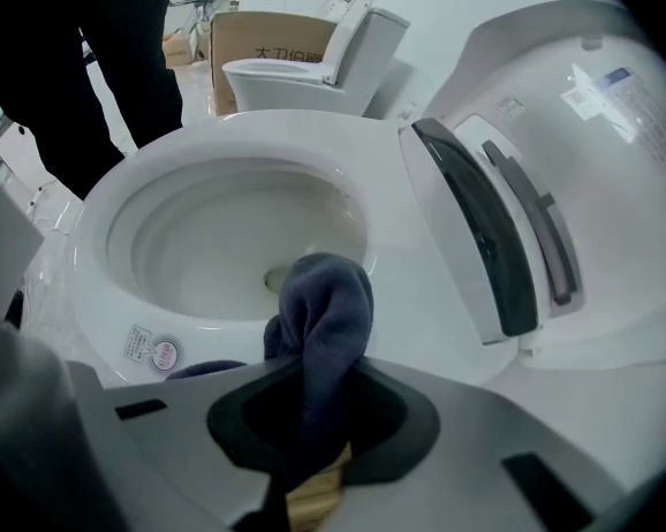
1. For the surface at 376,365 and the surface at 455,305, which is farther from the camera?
surface at 455,305
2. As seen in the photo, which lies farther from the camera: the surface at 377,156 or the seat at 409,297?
surface at 377,156
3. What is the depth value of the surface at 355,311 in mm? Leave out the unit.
99
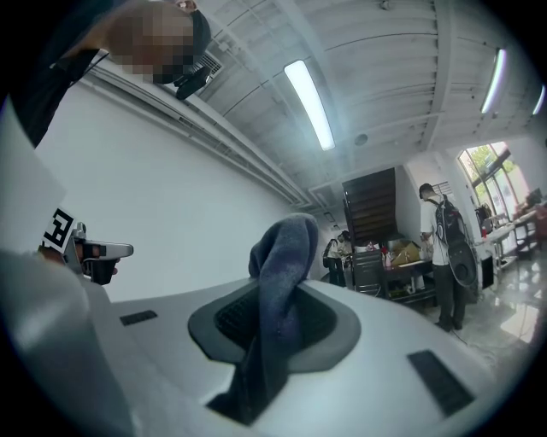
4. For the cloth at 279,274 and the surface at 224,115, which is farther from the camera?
surface at 224,115
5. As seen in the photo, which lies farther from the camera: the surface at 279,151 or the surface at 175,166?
surface at 279,151
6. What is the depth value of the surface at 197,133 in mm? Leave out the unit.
1313
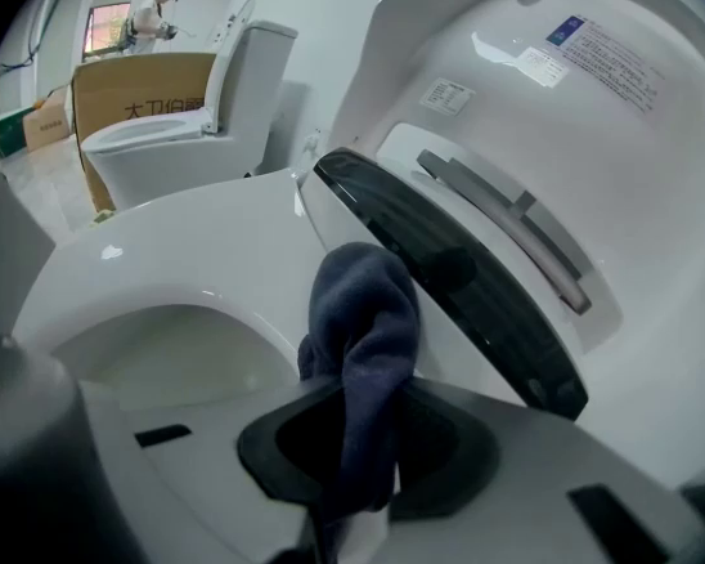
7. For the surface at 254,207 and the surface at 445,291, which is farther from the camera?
surface at 254,207
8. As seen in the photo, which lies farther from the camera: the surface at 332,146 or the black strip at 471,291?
surface at 332,146
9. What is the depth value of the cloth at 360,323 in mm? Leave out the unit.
106
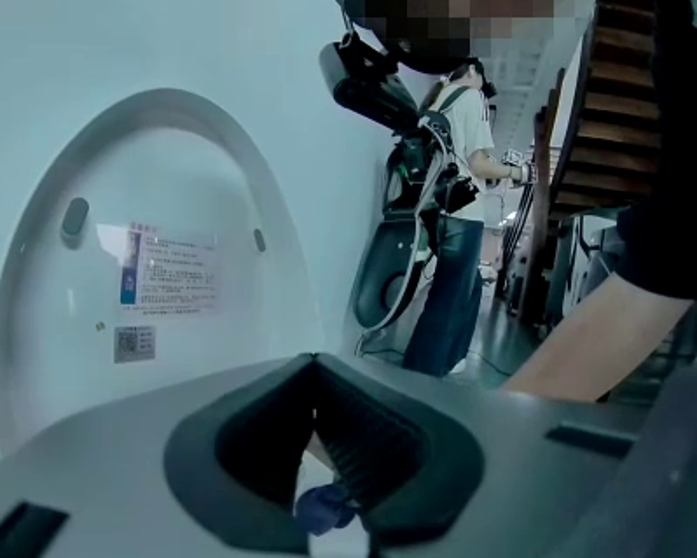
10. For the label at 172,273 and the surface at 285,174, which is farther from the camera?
surface at 285,174
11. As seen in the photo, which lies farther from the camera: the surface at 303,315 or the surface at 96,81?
surface at 303,315
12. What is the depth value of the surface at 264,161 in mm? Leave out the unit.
354
